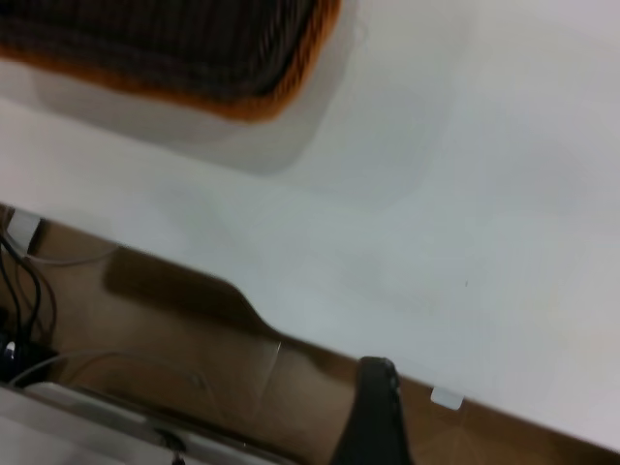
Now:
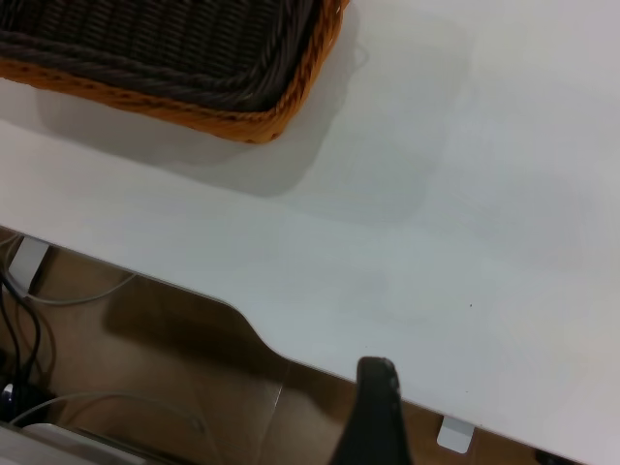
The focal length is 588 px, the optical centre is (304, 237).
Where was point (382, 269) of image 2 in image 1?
[378, 249]
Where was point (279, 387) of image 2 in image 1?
[277, 346]
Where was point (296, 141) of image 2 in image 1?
[294, 120]
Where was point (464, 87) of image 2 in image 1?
[463, 65]
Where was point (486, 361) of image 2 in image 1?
[477, 339]
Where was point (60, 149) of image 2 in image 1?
[57, 126]
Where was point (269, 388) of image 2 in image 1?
[268, 347]
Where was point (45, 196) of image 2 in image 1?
[43, 173]
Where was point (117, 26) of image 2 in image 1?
out of view
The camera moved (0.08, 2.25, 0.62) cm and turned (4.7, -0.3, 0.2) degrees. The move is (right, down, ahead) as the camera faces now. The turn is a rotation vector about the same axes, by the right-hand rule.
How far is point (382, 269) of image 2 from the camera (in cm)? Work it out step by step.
In image 1: (378, 249)
Lens distortion: small
With the camera's turn undone = (378, 249) rotated by (-4.7, 0.3, -0.2) degrees = (382, 297)
Shift in y = 297 - 269 = 28 px
Pixels from centre = 297 - 237 = 60 px
Depth = (focal length × move down - pixels from centre × move ahead) / shift = (588 × 2.25 - 60 × 0.62) / 28 = (1323 - 37.2) / 28 = 1285.8 / 28 = 45.9 cm
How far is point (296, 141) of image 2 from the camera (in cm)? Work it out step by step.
In image 1: (294, 120)
Lens distortion: small
With the camera's turn undone = (294, 120) rotated by (-4.7, 0.3, -0.2) degrees = (297, 169)
Shift in y = 169 - 141 = 28 px
Pixels from centre = 169 - 237 = -68 px
Depth = (focal length × move down - pixels from centre × move ahead) / shift = (588 × 2.25 - (-68) × 0.62) / 28 = (1323 - (-42.16)) / 28 = 1365.16 / 28 = 48.8 cm
